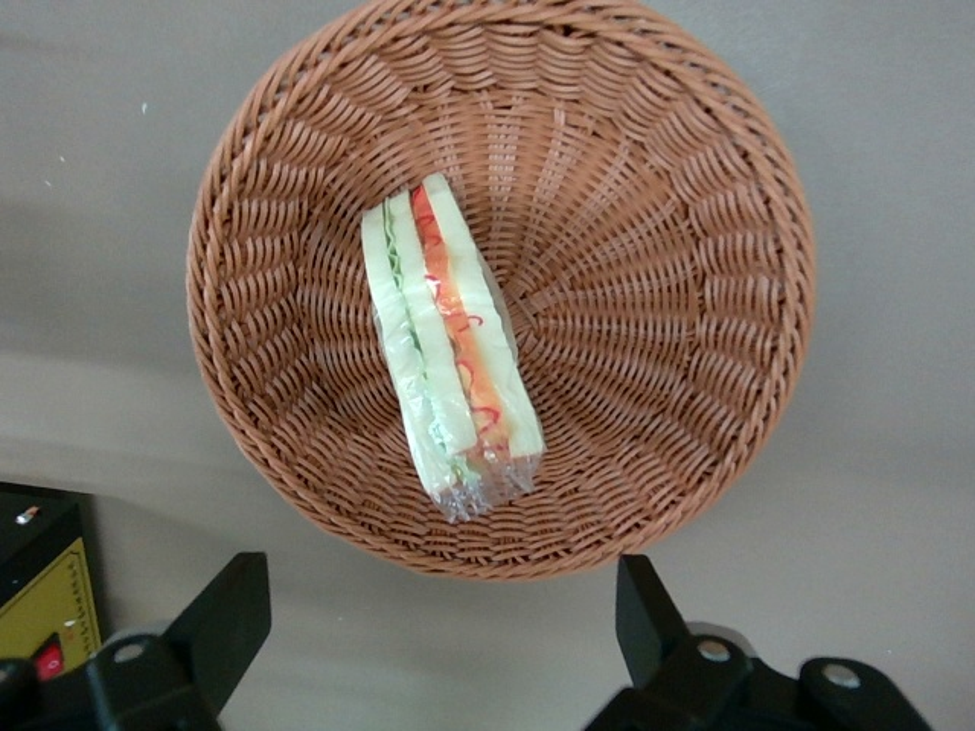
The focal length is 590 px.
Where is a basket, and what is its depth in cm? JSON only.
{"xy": [686, 305], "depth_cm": 31.9}
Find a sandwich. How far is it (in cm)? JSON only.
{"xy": [447, 351], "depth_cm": 24.1}
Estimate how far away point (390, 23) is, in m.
0.235
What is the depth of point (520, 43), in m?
0.248
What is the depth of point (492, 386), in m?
0.231
